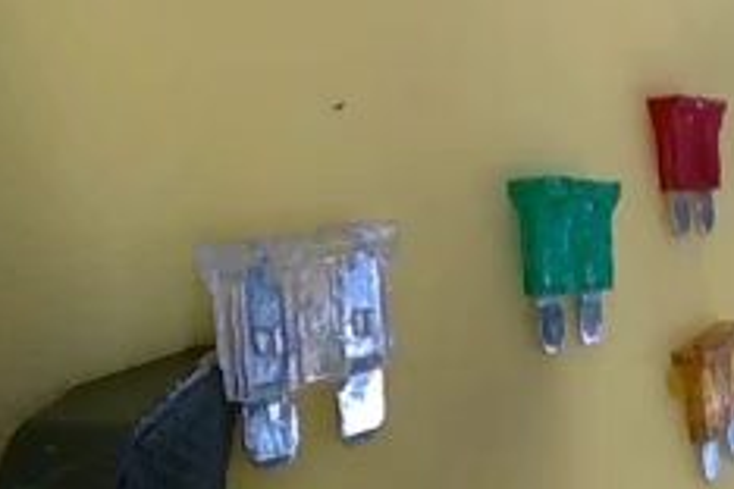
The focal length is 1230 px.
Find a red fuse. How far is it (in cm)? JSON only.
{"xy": [685, 120], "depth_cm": 17.0}
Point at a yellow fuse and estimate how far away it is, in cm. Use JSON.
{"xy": [713, 358], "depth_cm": 16.5}
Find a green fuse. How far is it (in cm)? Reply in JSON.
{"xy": [566, 214], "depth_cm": 13.6}
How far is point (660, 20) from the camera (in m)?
0.175
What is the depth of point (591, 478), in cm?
14.0
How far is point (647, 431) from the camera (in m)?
0.154
